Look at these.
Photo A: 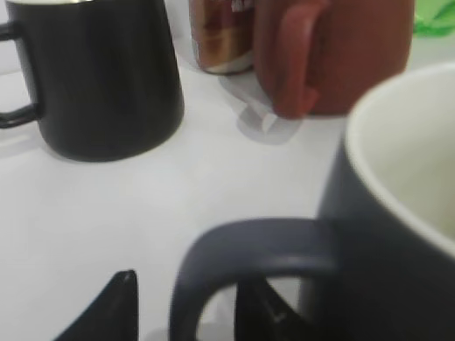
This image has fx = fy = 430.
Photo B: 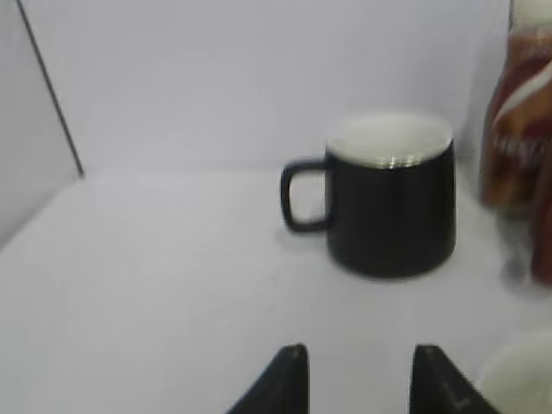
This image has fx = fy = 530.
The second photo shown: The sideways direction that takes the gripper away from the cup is left.
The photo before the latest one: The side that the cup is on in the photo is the left.
